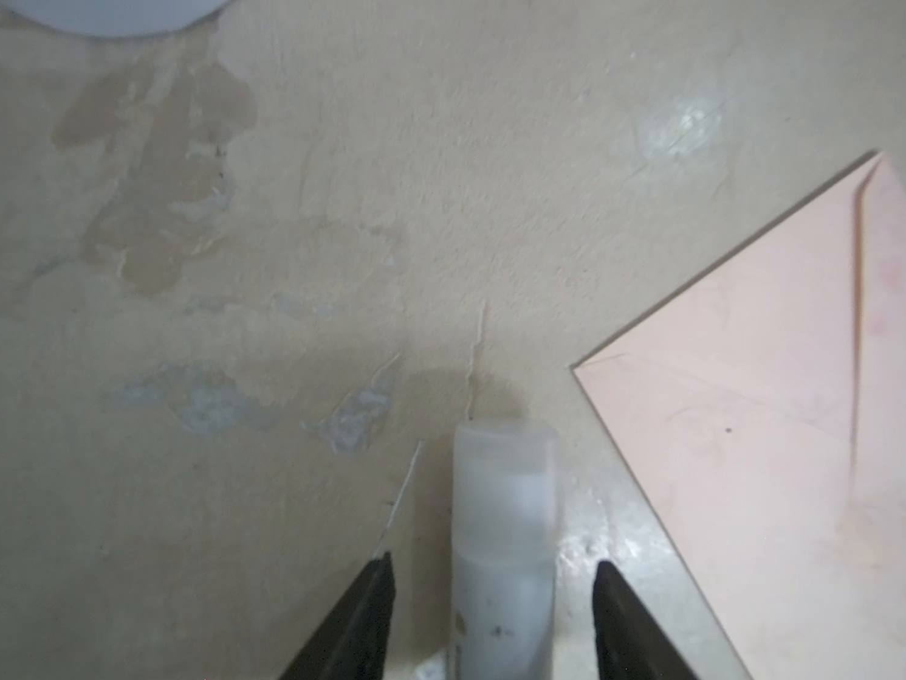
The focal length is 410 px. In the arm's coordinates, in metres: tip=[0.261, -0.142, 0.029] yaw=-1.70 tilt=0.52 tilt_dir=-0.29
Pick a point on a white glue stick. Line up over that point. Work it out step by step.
White glue stick: at (514, 579)
Where the gripper would land: (486, 589)
Gap right in the image: about 0.005 m
Gap up in the image: about 0.005 m
Image right, in the arm's axes = (cos(yaw), sin(yaw)) = (cos(-1.70), sin(-1.70)) = (-0.129, -0.992)
Image up, in the arm's axes = (-sin(yaw), cos(yaw)) = (0.992, -0.129)
Move = gap right * image right + gap up * image up = 0.005 * (-0.129, -0.992) + 0.005 * (0.992, -0.129) = (0.004, -0.006) m
Target = tip + move = (0.261, -0.142) + (0.004, -0.006) = (0.265, -0.148) m
Length of the move = sqrt(0.004^2 + (-0.006)^2) = 0.007 m
Lined up before the move (within 0.02 m)? 0.007 < 0.02, so yes
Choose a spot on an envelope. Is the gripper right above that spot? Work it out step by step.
Envelope: at (802, 404)
Where the gripper would land: (486, 589)
Gap right in the image: about 0.094 m
Gap up in the image: about 0.037 m
Image right, in the arm's axes = (cos(yaw), sin(yaw)) = (cos(-1.70), sin(-1.70)) = (-0.129, -0.992)
Image up, in the arm's axes = (-sin(yaw), cos(yaw)) = (0.992, -0.129)
Move = gap right * image right + gap up * image up = 0.094 * (-0.129, -0.992) + 0.037 * (0.992, -0.129) = (0.025, -0.098) m
Target = tip + move = (0.261, -0.142) + (0.025, -0.098) = (0.286, -0.240) m
Length of the move = sqrt(0.025^2 + (-0.098)^2) = 0.101 m
Lined up (within 0.02 m)? 0.101 >= 0.02, so no
